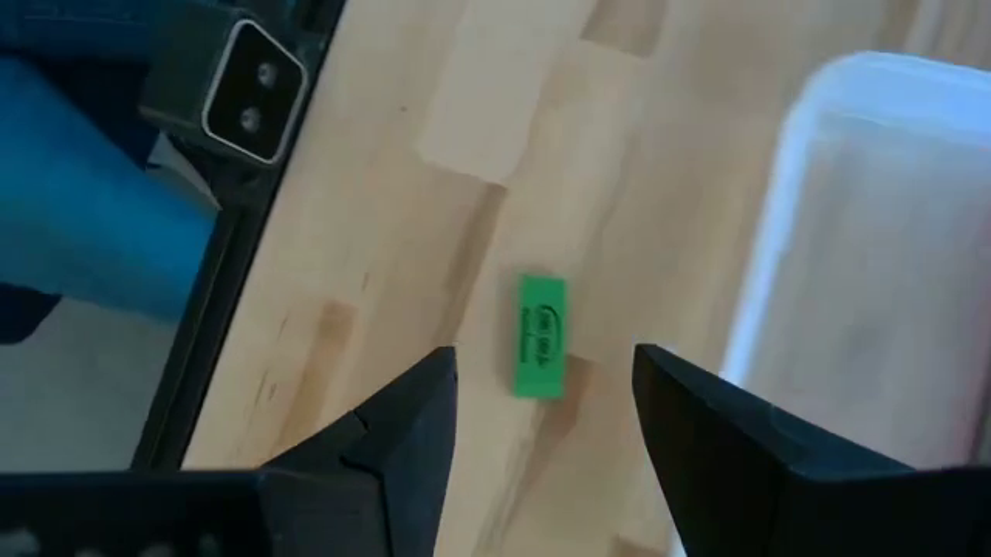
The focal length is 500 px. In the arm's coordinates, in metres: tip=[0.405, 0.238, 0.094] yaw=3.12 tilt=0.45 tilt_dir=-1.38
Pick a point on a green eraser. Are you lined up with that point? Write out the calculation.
Green eraser: at (542, 350)
Spot straight below the gripper: (551, 346)
Offset right in the image ≈ -0.004 m
Offset up in the image ≈ -0.001 m
Image right, in the arm's axes = (cos(yaw), sin(yaw)) = (cos(3.12), sin(3.12)) = (-1.000, 0.022)
Image up, in the arm's axes = (-sin(yaw), cos(yaw)) = (-0.022, -1.000)
Move = offset right · image right + offset up · image up = -0.004 · (-1.000, 0.022) + (-0.001) · (-0.022, -1.000) = (0.004, 0.001) m
Goal = tip + move = (0.405, 0.238) + (0.004, 0.001) = (0.409, 0.239) m
Distance to move = √(0.004² + 0.001²) = 0.004 m
Lined up (within 0.02 m)? 0.004 < 0.02, so yes
